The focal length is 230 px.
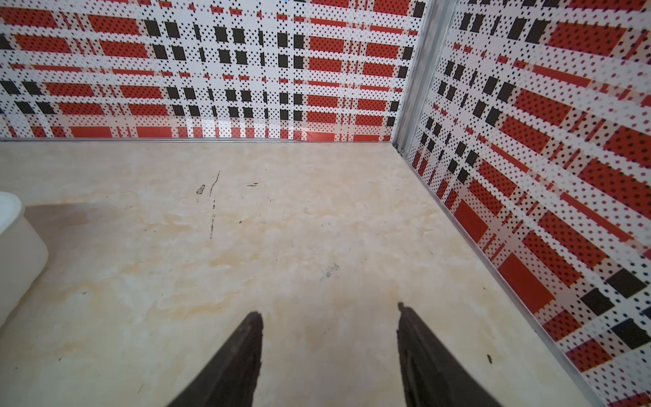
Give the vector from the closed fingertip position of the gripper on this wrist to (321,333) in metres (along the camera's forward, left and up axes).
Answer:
(0.124, 0.003, -0.070)

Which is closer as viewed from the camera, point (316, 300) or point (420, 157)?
point (316, 300)

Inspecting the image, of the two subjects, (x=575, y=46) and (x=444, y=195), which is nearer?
(x=575, y=46)

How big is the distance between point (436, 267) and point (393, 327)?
0.324 feet

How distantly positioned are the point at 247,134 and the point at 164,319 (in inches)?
15.03

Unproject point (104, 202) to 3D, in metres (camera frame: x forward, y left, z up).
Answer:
(0.328, 0.319, -0.005)

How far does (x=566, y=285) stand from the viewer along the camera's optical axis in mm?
257

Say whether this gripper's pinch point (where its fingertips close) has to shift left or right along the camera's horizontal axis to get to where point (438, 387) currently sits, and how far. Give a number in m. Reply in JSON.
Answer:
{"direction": "right", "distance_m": 0.032}

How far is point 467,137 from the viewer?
38.7 centimetres

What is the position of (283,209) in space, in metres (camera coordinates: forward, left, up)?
(0.339, 0.063, -0.015)

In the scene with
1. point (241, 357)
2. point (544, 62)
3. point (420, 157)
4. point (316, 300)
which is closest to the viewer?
point (241, 357)

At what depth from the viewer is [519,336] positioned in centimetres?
22.6

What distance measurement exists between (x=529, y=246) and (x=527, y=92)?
0.18 metres

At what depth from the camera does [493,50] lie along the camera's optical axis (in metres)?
0.33

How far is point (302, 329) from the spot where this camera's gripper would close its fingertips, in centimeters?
14.3

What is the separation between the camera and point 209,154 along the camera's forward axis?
0.45 m

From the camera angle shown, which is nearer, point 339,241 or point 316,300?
point 316,300

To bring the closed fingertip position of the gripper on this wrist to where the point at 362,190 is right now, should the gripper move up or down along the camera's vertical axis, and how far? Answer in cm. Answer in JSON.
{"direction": "up", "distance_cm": 6.3}

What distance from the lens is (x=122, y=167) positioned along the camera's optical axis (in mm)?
388

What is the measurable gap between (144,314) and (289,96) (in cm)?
41.4

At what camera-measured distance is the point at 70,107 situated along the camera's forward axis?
428 millimetres

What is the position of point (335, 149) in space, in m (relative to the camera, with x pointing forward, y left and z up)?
(0.484, -0.021, 0.098)

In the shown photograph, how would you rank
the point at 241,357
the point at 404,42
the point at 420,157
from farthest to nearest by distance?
1. the point at 420,157
2. the point at 404,42
3. the point at 241,357

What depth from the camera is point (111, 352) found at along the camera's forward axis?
19.2 cm

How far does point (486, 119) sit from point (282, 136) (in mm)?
388

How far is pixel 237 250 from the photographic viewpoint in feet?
0.91

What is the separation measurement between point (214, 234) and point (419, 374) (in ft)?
0.91
